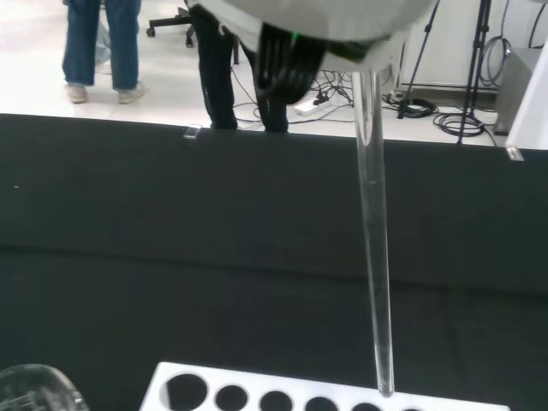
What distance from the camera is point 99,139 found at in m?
0.811

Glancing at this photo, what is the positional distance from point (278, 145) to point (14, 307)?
0.432m

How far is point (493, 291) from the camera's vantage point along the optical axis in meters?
0.538

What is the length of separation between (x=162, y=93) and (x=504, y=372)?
265.5 cm

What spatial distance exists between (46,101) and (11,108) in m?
0.169

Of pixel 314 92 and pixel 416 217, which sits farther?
pixel 314 92

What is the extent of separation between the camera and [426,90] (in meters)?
2.822

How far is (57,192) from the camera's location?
2.251ft

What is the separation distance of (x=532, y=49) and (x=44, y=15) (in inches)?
136.84

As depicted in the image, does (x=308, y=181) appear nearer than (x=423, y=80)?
Yes

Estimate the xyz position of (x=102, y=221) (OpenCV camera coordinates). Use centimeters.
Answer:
(-21.0, 1.8, 63.3)

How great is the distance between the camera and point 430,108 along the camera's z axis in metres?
2.774

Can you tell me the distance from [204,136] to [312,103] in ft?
6.518

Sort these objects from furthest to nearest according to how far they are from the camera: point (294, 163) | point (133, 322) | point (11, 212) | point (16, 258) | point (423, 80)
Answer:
point (423, 80)
point (294, 163)
point (11, 212)
point (16, 258)
point (133, 322)

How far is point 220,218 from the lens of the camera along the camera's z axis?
25.22 inches

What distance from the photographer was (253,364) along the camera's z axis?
0.459m

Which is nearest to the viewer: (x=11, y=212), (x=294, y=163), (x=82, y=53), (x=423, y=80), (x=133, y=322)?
(x=133, y=322)

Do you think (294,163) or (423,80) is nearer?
(294,163)

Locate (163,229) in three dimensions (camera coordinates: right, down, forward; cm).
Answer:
(-13.3, 2.8, 62.0)

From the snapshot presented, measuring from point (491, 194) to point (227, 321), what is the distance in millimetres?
400

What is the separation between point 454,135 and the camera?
2.520 metres

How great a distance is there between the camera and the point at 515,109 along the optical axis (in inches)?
91.43

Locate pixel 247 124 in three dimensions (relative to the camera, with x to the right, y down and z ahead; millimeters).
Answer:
(-145, -404, 2572)
